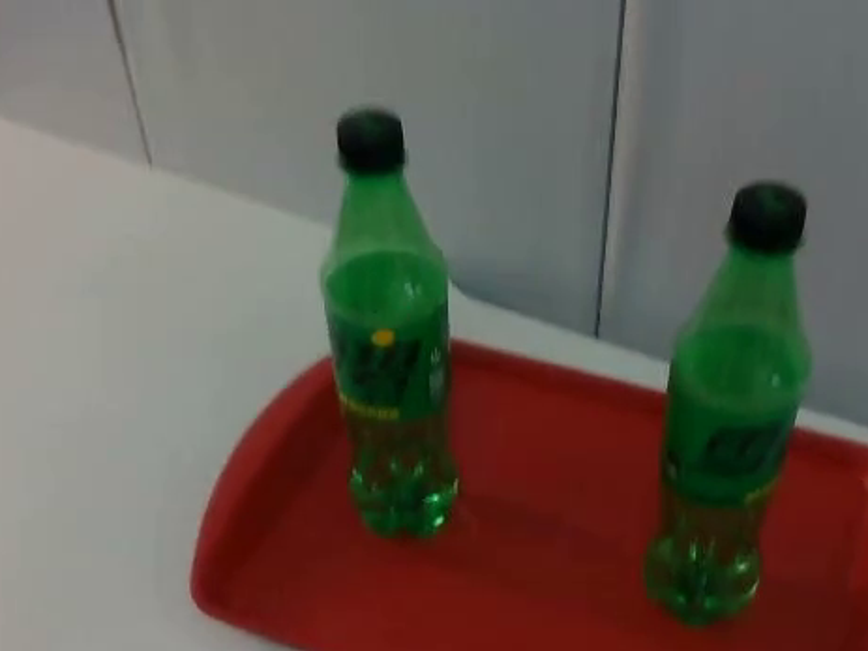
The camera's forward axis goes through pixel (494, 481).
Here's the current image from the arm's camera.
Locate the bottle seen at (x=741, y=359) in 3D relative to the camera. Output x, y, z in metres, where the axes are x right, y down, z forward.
(0.106, -0.052, 0.493)
